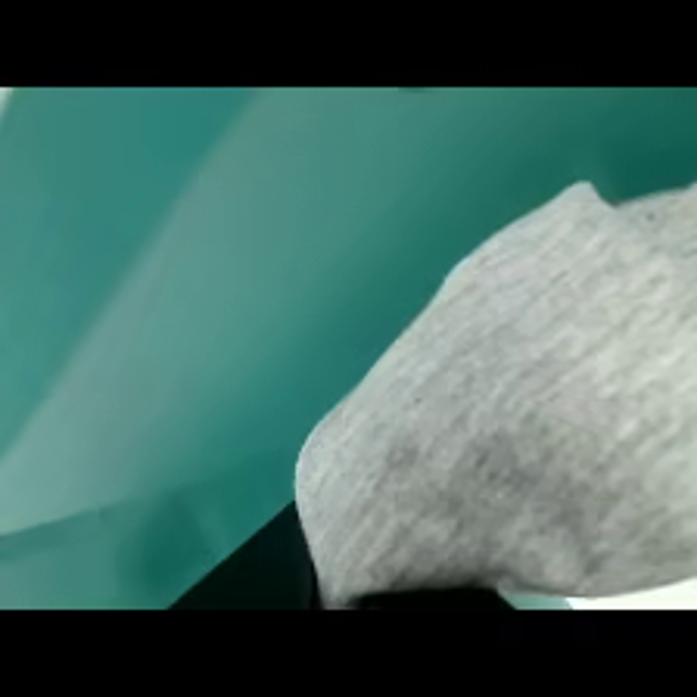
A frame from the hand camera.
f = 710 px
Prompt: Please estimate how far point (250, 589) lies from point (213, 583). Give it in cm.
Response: 0.7

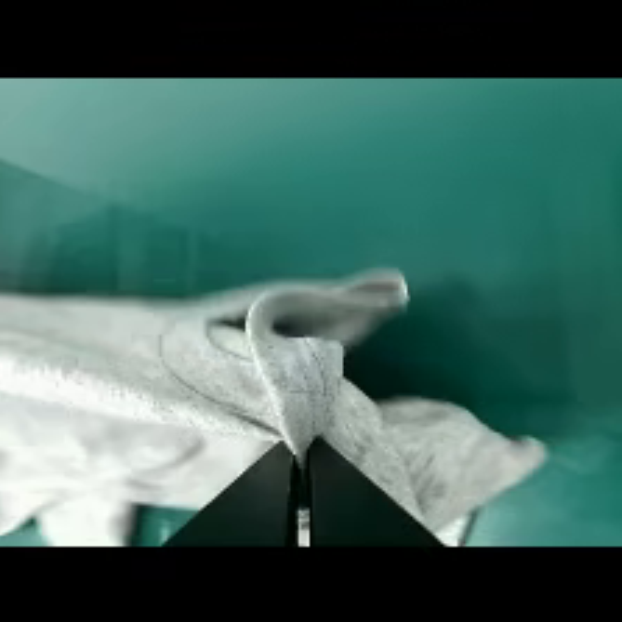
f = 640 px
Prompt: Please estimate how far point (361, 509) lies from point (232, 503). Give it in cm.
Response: 2.5

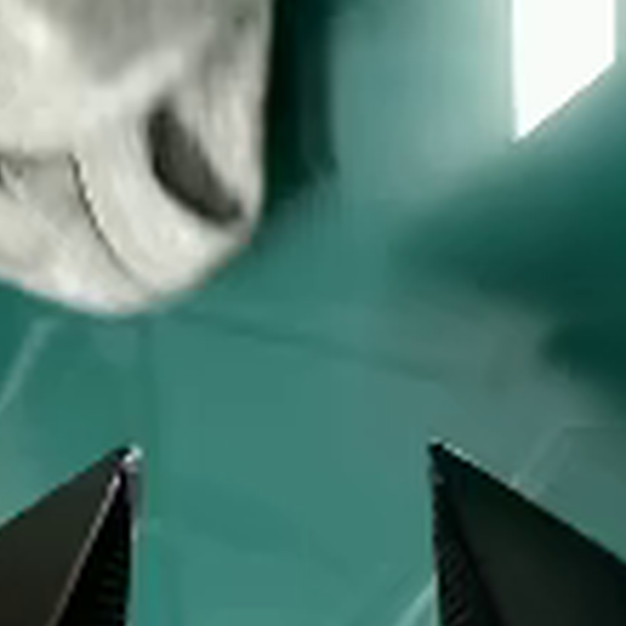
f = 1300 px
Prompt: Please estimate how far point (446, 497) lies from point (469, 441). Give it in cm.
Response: 4.0

